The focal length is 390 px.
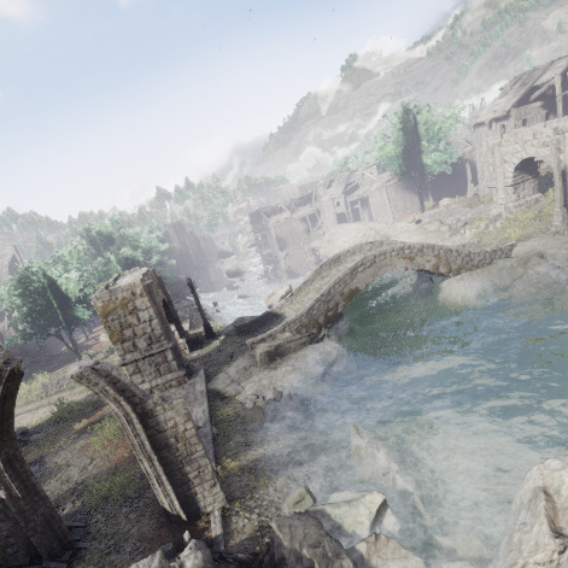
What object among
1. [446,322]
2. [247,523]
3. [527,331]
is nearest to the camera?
[247,523]

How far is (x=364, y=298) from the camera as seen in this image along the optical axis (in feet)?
108

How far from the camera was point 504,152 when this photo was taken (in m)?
32.1

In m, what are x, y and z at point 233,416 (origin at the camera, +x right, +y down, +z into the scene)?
(-2.30, 6.05, 16.81)

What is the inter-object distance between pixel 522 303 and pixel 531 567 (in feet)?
59.4

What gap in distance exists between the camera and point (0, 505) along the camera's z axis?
29.4 feet

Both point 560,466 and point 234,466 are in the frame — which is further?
point 234,466

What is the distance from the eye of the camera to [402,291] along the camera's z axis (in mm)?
31178

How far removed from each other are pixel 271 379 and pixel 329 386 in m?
2.98

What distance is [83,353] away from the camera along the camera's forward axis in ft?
114

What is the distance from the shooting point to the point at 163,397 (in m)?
10.4

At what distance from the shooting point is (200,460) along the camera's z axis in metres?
10.5

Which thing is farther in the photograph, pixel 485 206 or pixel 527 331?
pixel 485 206

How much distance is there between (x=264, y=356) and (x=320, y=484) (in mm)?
9770

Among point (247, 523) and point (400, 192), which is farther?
point (400, 192)

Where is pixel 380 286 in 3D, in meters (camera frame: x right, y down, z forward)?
(8.42, 0.42, 34.49)

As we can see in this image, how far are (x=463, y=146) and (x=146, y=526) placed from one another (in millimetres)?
63747

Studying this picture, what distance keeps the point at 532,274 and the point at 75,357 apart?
34952 mm

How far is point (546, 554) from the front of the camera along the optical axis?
280 inches

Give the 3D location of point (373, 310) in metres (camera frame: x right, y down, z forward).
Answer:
(6.69, 2.18, 29.42)

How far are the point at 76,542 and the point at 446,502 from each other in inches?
428

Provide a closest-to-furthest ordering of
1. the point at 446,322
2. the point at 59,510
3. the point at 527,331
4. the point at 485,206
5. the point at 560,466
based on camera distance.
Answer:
the point at 560,466
the point at 59,510
the point at 527,331
the point at 446,322
the point at 485,206

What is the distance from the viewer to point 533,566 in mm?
7168
